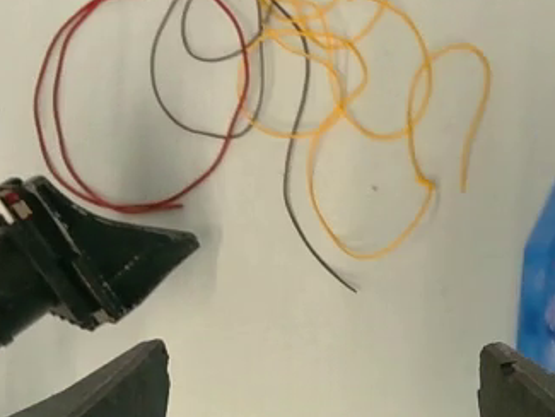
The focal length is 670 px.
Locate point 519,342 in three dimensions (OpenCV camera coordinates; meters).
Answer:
(0.101, 0.055, 0.266)

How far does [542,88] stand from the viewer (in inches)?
14.92

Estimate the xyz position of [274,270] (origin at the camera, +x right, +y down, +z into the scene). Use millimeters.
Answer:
(-2, 44, 470)

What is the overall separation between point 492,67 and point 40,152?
0.409 m

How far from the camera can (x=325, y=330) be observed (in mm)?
442

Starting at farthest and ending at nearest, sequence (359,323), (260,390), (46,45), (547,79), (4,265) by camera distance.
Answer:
(46,45), (260,390), (359,323), (4,265), (547,79)

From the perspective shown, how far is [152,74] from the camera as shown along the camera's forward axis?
55.2 cm

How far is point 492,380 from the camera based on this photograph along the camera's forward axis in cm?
13.3

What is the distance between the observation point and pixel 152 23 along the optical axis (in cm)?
55.6

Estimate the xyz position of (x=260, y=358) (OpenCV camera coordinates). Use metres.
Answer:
(-0.012, 0.107, 0.470)

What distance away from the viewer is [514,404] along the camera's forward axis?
0.116m

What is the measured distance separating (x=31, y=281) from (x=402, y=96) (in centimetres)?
25.4

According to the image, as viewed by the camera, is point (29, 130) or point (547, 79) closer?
point (547, 79)

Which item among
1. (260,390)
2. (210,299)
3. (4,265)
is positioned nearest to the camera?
(4,265)

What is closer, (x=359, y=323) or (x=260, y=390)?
(x=359, y=323)

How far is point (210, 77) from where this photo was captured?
0.518 meters

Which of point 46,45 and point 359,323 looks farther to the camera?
point 46,45

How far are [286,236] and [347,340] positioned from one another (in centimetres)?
8.5

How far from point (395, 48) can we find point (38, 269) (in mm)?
258

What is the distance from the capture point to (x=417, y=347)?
40.5cm

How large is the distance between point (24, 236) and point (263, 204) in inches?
6.34

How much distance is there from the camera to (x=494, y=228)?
0.386 metres

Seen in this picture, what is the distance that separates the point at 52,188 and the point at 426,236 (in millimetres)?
225
